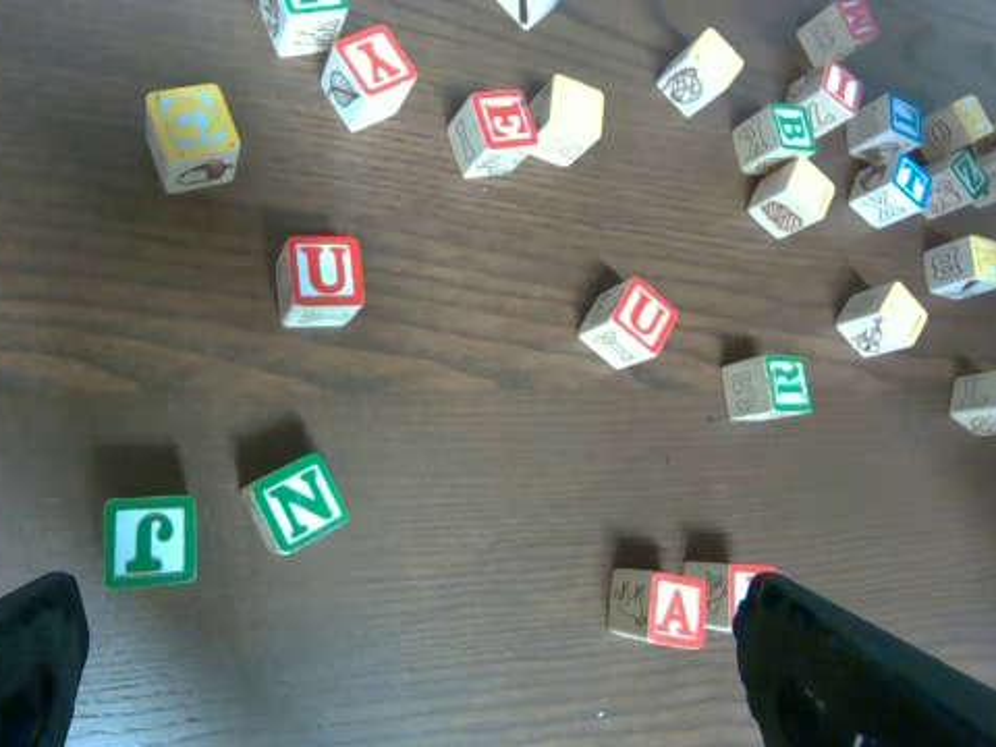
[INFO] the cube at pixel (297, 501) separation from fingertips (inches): 6.4
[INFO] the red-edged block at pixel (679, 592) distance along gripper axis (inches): 6.2
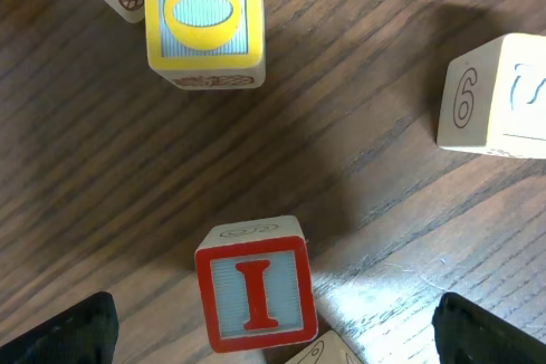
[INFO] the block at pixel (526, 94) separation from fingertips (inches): 3.5
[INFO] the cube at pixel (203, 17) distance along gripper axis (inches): 1.1
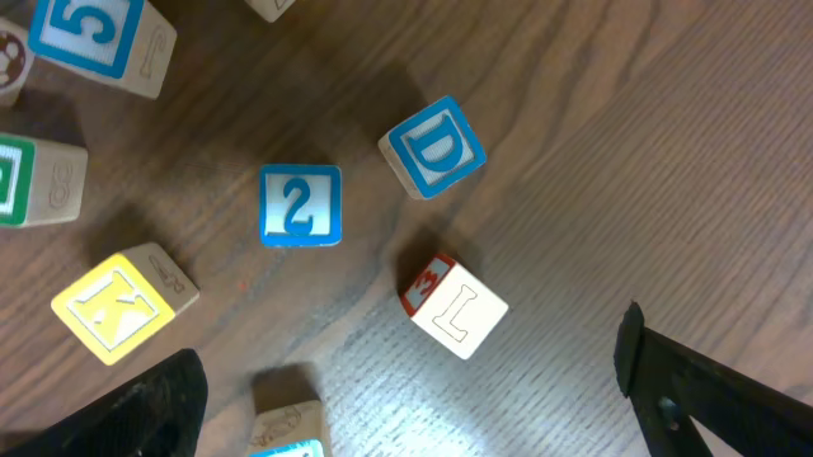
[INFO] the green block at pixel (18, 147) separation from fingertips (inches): 5.9
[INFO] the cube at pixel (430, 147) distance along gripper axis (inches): 3.5
